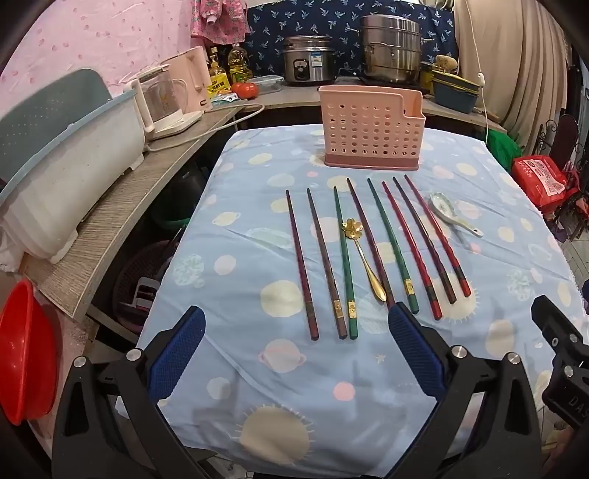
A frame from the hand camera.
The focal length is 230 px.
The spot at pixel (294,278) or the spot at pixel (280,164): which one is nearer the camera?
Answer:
spot at pixel (294,278)
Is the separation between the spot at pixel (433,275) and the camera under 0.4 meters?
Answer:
yes
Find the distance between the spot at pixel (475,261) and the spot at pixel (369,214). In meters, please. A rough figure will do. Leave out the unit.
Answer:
0.17
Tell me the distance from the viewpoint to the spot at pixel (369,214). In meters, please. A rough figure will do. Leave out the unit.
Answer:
0.31
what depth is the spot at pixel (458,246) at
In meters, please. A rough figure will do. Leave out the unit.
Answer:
0.25
